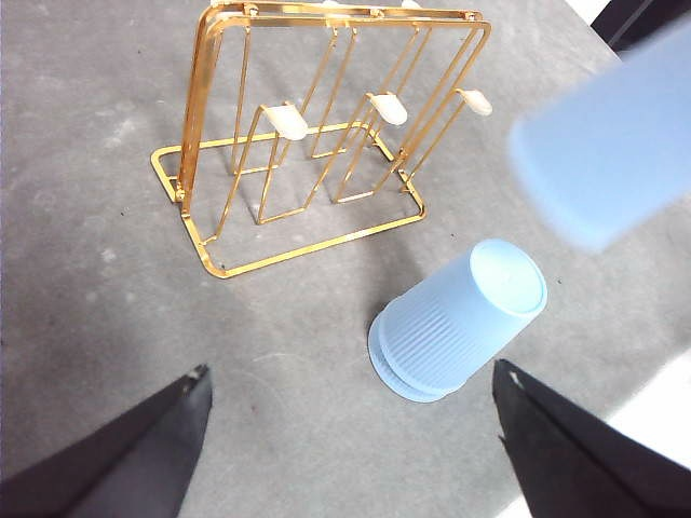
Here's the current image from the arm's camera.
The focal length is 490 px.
Does the ray from the fingers go within 50mm of the blue cup @ (x=443, y=329)? True or false? -> False
